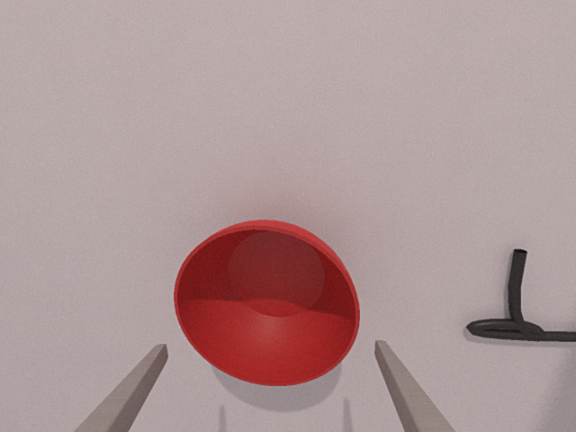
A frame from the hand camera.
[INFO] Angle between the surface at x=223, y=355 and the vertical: 7 degrees
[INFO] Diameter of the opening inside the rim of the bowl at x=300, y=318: 94 mm
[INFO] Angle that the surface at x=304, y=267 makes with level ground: 0 degrees
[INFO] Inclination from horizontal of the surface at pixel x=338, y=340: 79 degrees
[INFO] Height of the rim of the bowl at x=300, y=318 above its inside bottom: 38 mm
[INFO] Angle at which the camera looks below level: 71 degrees
